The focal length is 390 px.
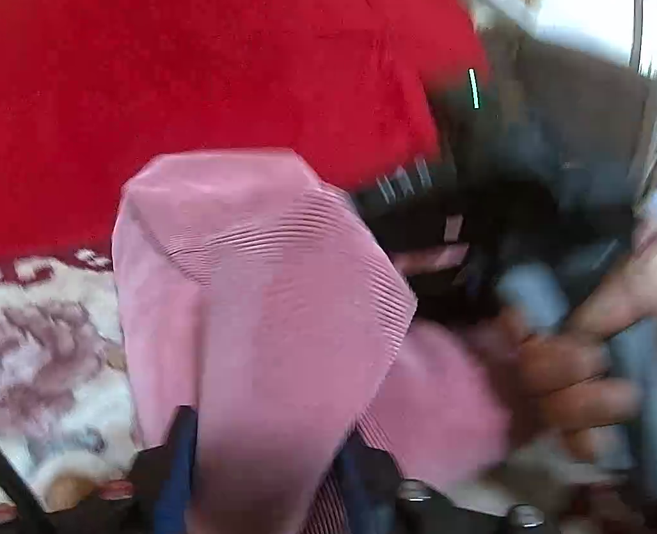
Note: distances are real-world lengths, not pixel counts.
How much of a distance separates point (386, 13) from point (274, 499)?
2.222 feet

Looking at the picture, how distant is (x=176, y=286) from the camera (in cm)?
15.2

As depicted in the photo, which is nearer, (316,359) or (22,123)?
(316,359)

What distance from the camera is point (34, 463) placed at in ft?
0.40

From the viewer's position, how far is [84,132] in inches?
14.30

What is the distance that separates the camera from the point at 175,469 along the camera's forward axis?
8.1 cm

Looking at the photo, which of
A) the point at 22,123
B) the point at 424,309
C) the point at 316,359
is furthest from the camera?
the point at 22,123

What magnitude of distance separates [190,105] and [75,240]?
20.5 centimetres

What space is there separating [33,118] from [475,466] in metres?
0.51

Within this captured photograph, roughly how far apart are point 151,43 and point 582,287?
50.9cm

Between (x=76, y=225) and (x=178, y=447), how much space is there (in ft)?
1.16

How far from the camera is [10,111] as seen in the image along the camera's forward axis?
323 mm

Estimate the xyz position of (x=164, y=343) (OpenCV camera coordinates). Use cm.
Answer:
(-6.5, 3.0, 14.3)

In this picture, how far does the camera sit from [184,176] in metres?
0.18

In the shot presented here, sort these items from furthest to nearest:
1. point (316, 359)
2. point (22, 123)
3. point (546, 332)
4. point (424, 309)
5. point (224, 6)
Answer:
1. point (224, 6)
2. point (22, 123)
3. point (424, 309)
4. point (546, 332)
5. point (316, 359)

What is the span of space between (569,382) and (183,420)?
0.14 metres

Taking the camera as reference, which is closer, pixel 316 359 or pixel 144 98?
pixel 316 359

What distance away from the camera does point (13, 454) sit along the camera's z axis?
12.0cm

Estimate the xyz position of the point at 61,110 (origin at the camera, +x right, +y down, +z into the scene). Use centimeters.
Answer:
(-29.5, -19.5, 35.3)

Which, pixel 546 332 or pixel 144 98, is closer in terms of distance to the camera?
pixel 546 332

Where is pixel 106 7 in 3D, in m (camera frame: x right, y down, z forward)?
(-0.270, -0.363, 0.379)

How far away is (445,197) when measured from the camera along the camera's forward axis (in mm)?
148

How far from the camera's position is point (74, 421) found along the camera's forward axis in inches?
5.79
